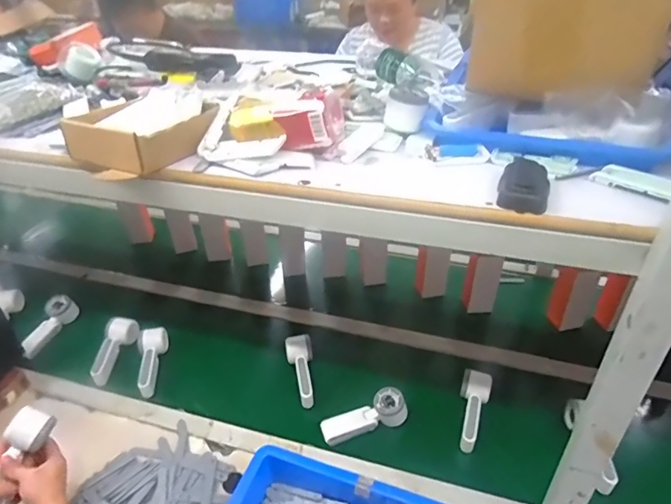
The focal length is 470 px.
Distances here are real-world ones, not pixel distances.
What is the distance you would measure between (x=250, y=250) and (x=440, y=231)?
87.7cm

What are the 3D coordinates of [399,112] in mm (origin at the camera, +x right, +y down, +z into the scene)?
(93, -201, 674)

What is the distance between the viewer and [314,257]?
4.149 feet

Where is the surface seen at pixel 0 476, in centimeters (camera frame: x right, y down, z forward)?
(-49.5, 33.2, 69.3)

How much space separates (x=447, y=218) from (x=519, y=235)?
0.076m

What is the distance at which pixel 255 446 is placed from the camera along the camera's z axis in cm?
86.4

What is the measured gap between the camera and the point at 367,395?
3.136 ft

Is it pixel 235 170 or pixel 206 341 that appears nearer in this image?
pixel 235 170

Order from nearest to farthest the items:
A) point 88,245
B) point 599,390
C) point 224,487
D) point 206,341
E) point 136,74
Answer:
point 599,390
point 224,487
point 136,74
point 206,341
point 88,245

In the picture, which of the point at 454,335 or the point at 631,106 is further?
the point at 454,335

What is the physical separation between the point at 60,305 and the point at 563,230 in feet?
3.584

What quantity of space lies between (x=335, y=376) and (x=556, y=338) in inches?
21.76

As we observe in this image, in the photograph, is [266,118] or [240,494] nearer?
[266,118]

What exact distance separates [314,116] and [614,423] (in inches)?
20.17

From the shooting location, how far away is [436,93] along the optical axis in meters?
0.687

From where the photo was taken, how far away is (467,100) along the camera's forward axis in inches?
26.02

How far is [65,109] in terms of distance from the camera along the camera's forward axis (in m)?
0.763

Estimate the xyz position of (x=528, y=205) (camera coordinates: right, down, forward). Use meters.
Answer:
(0.202, -0.049, 0.491)

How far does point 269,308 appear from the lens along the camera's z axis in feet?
3.890

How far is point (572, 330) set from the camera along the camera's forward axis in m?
1.105

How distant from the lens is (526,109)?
655 millimetres

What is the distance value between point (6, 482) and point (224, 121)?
623 millimetres

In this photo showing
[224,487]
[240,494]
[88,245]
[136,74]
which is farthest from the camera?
[88,245]
